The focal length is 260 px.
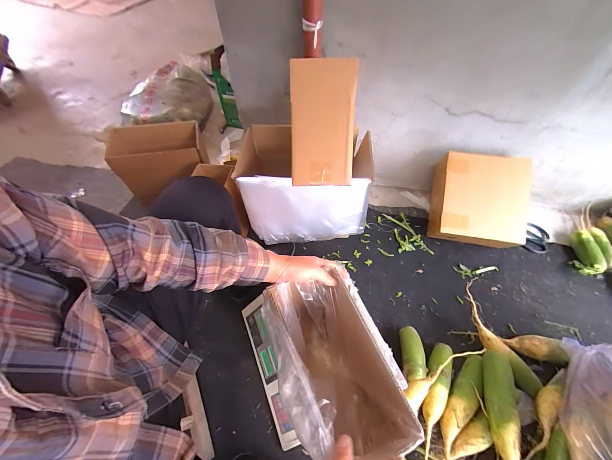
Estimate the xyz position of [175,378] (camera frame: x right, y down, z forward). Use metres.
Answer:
(-0.204, 0.233, 0.409)

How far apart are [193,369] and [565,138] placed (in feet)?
3.91

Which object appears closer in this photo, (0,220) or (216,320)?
(0,220)

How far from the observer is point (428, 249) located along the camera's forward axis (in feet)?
2.91

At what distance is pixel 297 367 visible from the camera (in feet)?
1.22

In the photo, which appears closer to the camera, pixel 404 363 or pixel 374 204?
pixel 404 363

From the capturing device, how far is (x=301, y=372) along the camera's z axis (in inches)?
14.51

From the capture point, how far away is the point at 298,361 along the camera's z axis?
0.38 meters

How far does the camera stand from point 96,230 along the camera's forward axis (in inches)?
11.22

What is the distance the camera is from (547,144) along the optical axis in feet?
2.79

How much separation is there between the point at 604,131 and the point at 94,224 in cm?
126.8

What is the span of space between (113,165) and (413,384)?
1.03 m

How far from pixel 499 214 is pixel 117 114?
6.368ft

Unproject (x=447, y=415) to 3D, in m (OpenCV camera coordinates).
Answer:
(0.321, 0.419, 0.593)

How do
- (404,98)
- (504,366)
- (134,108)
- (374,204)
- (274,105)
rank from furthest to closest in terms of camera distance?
(134,108)
(374,204)
(274,105)
(404,98)
(504,366)

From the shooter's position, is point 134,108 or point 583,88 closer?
point 583,88

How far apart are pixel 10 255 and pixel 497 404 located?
2.658 feet

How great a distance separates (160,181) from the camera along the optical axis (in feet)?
2.75

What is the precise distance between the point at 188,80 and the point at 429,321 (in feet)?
4.61

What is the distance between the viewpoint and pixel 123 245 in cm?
30.9

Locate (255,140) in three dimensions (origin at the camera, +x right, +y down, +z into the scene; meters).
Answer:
(-0.163, -0.288, 0.842)

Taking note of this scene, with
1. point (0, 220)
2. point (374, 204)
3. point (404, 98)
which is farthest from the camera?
point (374, 204)

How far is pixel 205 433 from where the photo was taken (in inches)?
23.65
